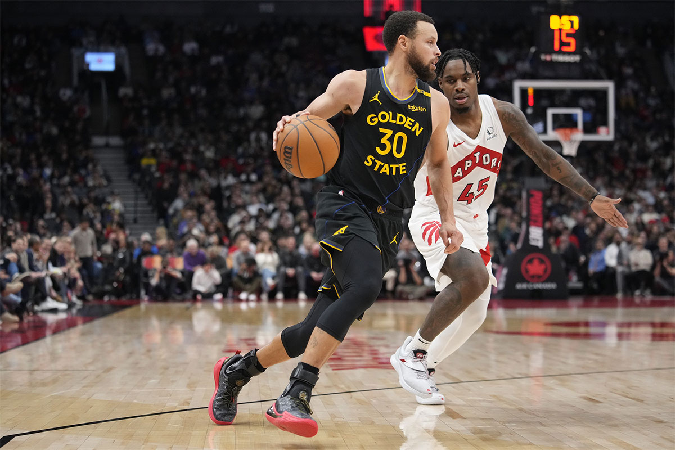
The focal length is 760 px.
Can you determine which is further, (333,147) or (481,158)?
(481,158)

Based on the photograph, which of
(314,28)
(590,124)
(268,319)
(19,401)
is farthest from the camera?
(314,28)

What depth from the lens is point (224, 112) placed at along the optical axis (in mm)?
22219

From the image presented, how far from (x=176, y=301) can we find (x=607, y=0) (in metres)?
19.4

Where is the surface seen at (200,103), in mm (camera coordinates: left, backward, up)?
(4056, -22484, 3590)

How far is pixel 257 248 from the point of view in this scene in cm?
1466

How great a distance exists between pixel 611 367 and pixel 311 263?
9099 mm

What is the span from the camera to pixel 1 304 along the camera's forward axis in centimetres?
906

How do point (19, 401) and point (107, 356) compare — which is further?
point (107, 356)

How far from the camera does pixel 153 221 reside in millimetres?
19000

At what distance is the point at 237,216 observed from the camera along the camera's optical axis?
16656 mm

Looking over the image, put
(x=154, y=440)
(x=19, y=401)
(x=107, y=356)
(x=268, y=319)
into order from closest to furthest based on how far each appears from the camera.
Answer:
(x=154, y=440) < (x=19, y=401) < (x=107, y=356) < (x=268, y=319)

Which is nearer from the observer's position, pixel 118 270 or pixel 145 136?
pixel 118 270

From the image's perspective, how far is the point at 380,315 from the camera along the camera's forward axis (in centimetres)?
1030

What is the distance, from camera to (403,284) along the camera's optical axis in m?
14.4

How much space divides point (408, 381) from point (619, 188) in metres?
17.3

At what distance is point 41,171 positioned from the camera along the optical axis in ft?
60.3

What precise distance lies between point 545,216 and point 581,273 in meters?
2.72

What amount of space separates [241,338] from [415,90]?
4.44 m

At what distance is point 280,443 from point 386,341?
13.4 feet

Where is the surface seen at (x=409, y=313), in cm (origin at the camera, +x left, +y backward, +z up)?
(-102, -1071, -125)

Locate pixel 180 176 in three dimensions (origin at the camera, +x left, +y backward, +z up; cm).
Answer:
(381, -1841, 117)

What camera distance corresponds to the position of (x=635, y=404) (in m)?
4.07
